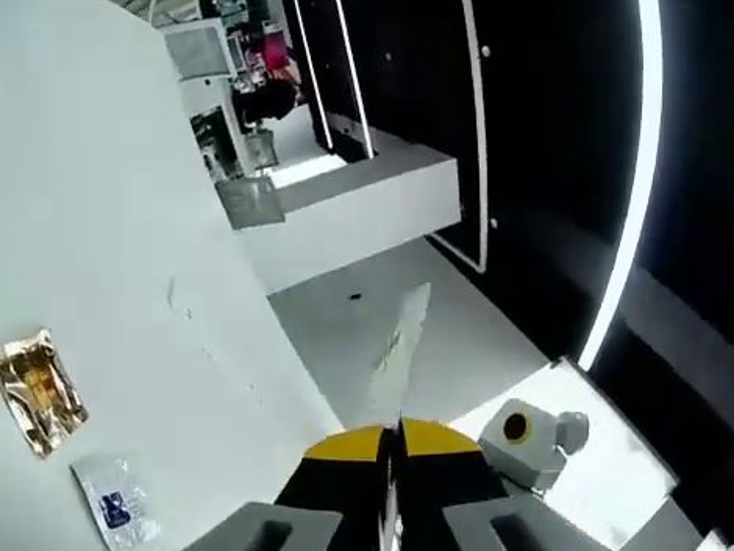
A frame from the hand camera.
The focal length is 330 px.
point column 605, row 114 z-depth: 144 cm.
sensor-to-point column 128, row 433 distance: 18 cm.
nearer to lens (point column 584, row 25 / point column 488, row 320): Point column 584, row 25.
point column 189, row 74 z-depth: 132 cm.
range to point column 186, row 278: 44 cm.
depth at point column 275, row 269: 306 cm.
